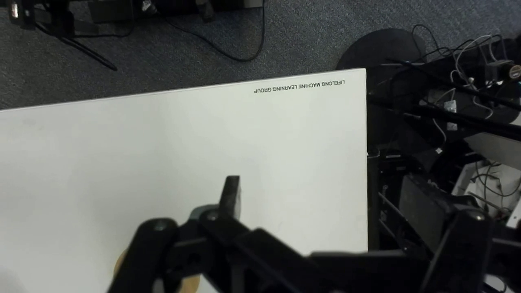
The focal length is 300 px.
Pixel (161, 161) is 0.000m above the table.
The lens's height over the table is 0.518m.
